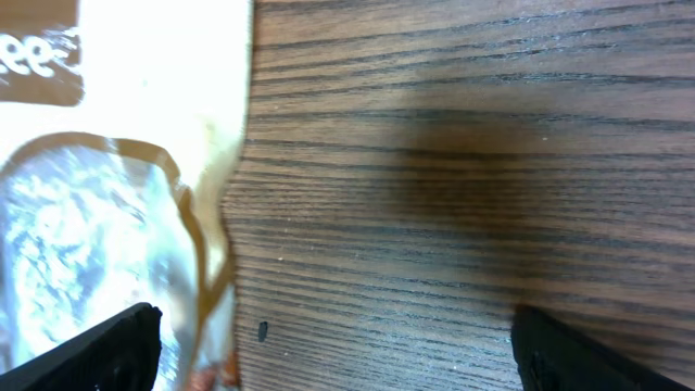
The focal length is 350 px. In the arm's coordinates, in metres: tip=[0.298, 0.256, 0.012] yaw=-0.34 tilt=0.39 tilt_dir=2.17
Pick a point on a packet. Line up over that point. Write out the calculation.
Packet: at (124, 71)
Spot straight below the gripper: (363, 290)
Gap right in the picture ~ -0.089 m
Gap up in the picture ~ 0.070 m
Picture right, in the arm's axes = (cos(yaw), sin(yaw)) = (cos(-0.34), sin(-0.34)) = (0.943, -0.333)
Picture up, in the arm's axes = (-sin(yaw), cos(yaw)) = (0.333, 0.943)
Move = gap right * picture right + gap up * picture up = -0.089 * (0.943, -0.333) + 0.070 * (0.333, 0.943) = (-0.061, 0.096) m
New position = tip + move = (0.298, 0.256) + (-0.061, 0.096) = (0.237, 0.352) m
Distance to move = sqrt((-0.061)**2 + 0.096**2) = 0.114 m
Lined up already (within 0.02 m)? 0.114 >= 0.02, so no
